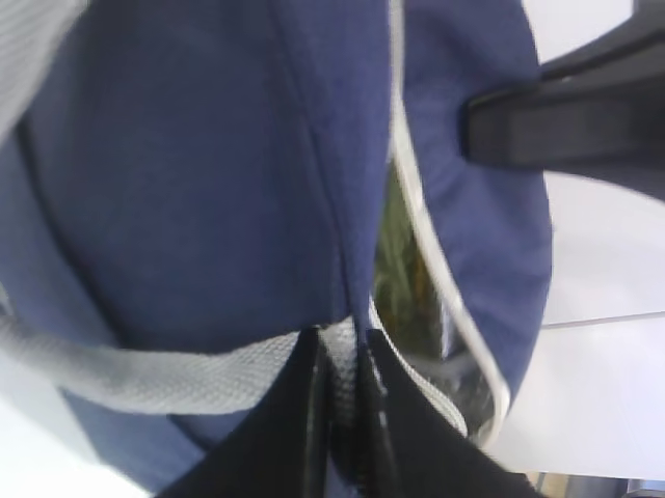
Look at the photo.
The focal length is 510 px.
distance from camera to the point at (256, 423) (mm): 78
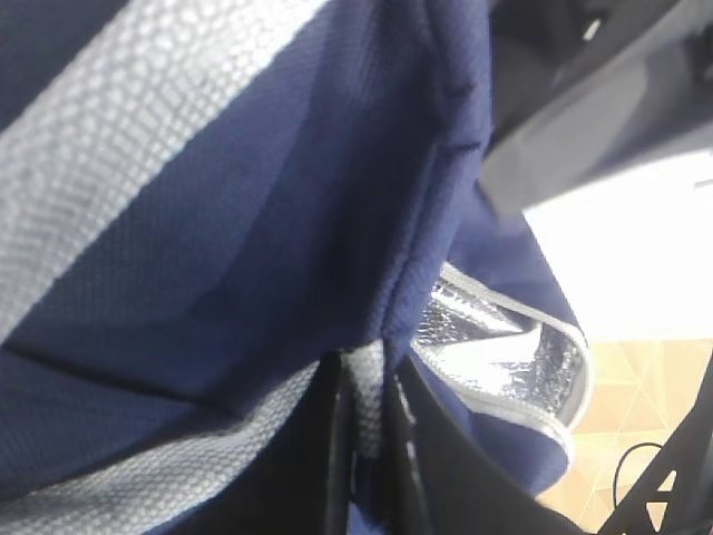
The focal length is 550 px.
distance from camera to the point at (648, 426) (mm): 1657
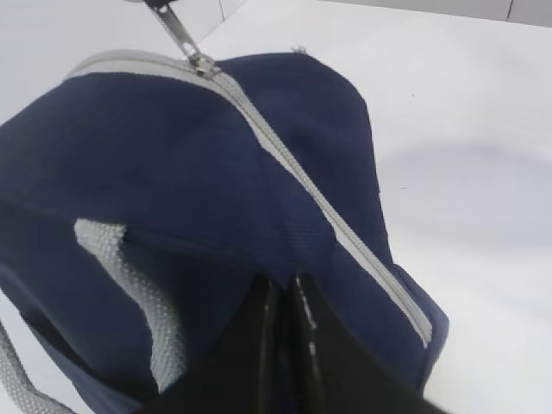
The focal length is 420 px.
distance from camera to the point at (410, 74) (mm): 554
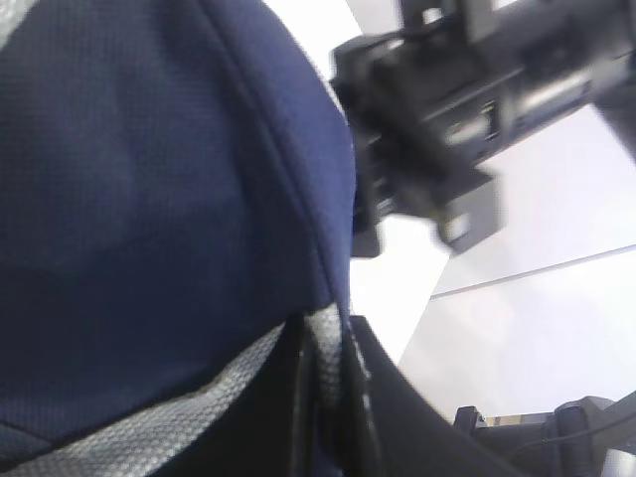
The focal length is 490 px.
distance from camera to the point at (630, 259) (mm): 728
